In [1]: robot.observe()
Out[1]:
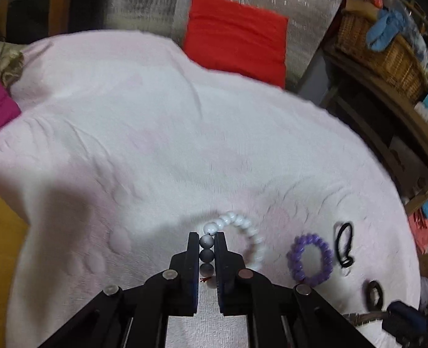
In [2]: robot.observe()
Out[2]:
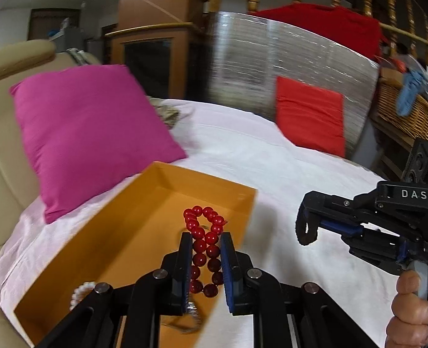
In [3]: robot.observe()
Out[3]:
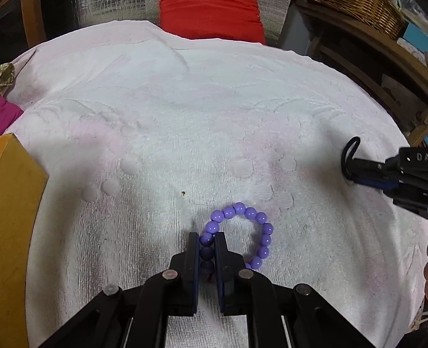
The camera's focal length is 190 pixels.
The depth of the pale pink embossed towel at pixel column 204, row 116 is 20 cm.
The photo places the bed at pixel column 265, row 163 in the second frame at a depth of 55 cm.
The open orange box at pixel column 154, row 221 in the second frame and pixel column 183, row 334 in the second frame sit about 19 cm from each other.
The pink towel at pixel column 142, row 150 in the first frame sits 19 cm from the camera.
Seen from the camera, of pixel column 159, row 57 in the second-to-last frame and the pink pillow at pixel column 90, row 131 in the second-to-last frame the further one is pixel column 159, row 57 in the second-to-last frame.
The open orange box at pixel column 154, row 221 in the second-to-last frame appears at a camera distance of 31 cm.
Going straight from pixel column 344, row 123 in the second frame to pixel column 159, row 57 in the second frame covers 110 cm.
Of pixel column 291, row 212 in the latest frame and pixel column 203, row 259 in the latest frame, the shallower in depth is pixel column 203, row 259 in the latest frame.
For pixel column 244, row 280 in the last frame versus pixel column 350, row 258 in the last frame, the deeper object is pixel column 350, row 258 in the last frame.
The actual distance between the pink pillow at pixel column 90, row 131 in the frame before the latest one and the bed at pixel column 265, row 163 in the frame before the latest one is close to 47 cm.
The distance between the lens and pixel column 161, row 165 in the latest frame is 16 cm.
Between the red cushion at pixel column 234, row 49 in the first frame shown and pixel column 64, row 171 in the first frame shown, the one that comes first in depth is pixel column 64, row 171 in the first frame shown.
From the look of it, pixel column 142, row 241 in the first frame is 13 cm from the camera.
